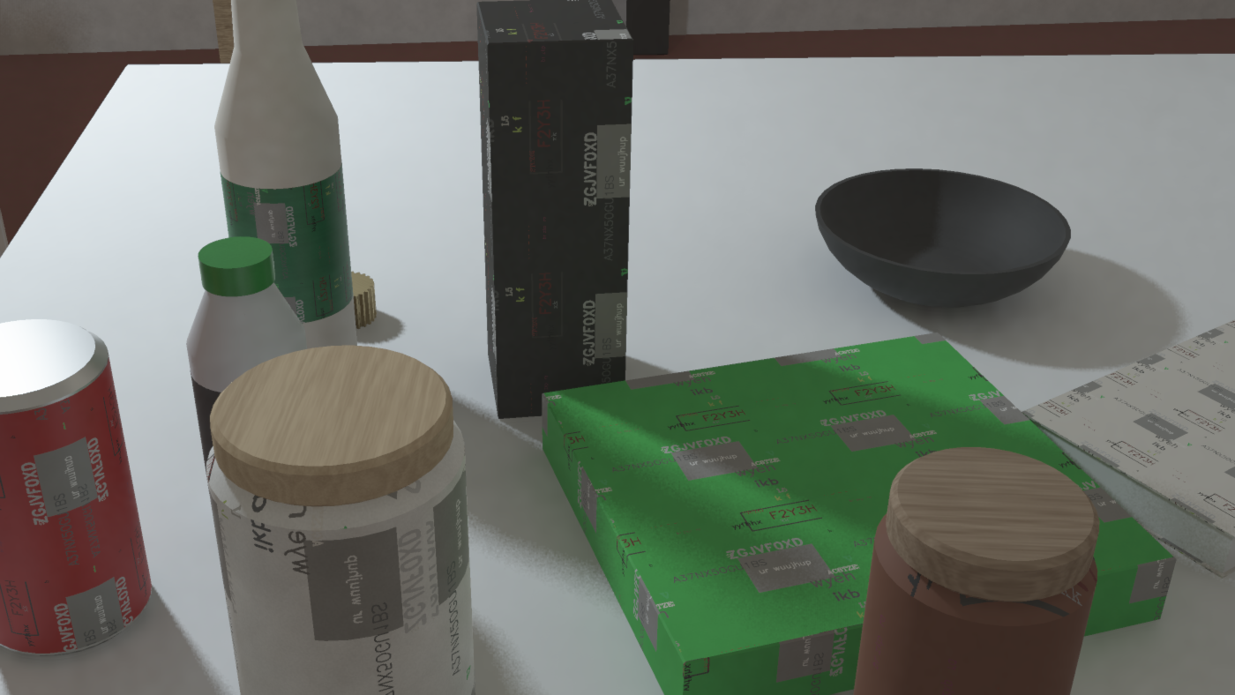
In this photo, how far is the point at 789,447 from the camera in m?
0.645

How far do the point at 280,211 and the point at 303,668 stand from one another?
0.972 ft

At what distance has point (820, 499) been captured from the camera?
611 millimetres

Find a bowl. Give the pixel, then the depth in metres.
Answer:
(940, 235), 0.903 metres

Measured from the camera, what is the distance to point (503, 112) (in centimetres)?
64.1

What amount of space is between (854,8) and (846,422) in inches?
140.70

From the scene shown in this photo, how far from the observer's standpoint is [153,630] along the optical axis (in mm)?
580

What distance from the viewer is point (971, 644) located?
41.2cm

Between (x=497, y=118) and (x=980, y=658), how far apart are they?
1.117ft

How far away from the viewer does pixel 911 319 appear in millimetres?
823

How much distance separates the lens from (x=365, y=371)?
1.547ft

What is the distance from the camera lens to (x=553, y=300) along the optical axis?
693mm

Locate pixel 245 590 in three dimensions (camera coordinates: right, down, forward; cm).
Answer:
(-11.9, 7.8, 45.2)

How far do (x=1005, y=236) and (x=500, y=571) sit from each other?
0.431 metres

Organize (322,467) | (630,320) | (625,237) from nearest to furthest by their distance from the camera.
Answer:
(322,467)
(625,237)
(630,320)

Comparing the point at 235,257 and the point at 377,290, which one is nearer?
the point at 235,257

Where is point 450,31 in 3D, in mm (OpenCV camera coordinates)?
(-461, -873, 3900)

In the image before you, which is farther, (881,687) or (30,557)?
(30,557)
